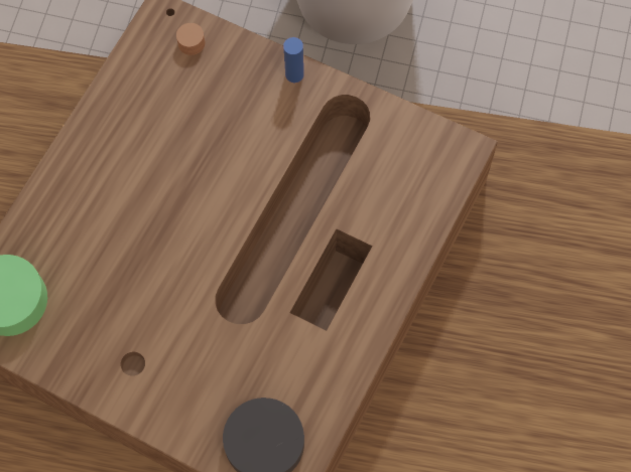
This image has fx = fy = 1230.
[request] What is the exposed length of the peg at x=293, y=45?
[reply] Roughly 3 cm
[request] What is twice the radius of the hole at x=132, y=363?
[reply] Roughly 1 cm
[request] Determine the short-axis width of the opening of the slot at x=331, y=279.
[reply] Roughly 2 cm
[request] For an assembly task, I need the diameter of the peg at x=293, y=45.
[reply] Roughly 1 cm
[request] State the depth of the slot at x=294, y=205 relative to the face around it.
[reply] Roughly 2 cm
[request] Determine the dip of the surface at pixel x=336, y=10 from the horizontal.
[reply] Roughly 80 deg
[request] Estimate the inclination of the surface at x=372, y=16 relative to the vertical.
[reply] Roughly 10 deg
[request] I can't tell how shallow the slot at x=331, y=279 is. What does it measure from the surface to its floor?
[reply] Roughly 3 cm
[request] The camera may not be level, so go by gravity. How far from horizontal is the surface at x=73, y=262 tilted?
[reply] Roughly 0 deg
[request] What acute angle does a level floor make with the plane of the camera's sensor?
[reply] Roughly 22 deg
